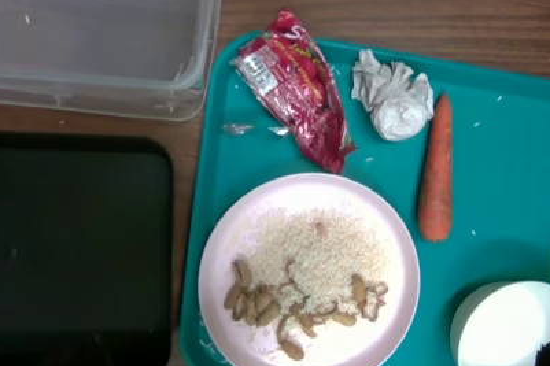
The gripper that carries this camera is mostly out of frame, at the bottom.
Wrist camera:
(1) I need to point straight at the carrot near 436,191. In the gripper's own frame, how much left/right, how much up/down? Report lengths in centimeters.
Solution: 9.7 cm right, 8.8 cm down
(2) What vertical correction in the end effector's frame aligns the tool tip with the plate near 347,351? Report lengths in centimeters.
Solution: 21.8 cm down
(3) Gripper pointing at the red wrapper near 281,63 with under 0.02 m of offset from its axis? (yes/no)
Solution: No
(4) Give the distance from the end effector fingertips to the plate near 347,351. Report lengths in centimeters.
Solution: About 31.2 cm
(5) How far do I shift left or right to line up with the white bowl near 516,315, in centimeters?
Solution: 17.3 cm right
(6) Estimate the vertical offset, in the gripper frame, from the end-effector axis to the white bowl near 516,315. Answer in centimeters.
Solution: 19.5 cm down
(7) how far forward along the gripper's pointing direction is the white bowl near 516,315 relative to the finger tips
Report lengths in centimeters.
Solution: About 24.1 cm
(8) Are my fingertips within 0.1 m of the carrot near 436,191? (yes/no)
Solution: No
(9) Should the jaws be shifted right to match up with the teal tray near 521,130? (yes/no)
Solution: Yes
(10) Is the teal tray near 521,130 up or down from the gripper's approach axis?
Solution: Down
